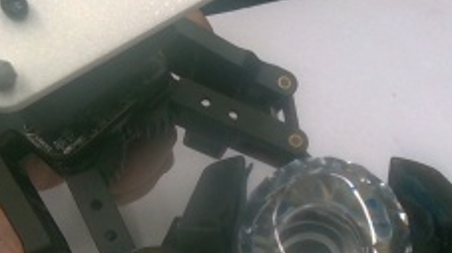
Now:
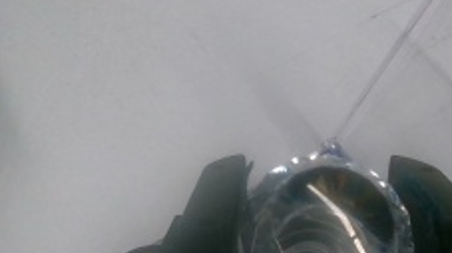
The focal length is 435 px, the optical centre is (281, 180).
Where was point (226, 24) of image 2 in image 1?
[415, 136]
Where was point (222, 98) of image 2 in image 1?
hidden
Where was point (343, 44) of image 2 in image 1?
out of view
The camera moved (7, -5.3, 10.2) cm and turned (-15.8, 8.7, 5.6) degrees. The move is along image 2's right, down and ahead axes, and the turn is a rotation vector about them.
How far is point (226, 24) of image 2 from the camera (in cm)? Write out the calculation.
In image 1: (415, 136)
Lens distortion: small
Corrected for the turn = (415, 136) rotated by (15.8, -8.7, -5.6) degrees = (341, 1)
Parallax in x = 341 - 226 = 115 px
Pixels from centre = 341 - 281 = 60 px
Depth = (focal length * move right - pixels from centre * move ahead) / parallax = (435 * 7 - 60 * 10.2) / 115 = (3045 - 612) / 115 = 2433 / 115 = 21.2 cm
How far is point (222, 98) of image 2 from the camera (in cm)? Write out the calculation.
In image 1: hidden, so can't triangulate
Depth by eye ~ 19.0 cm
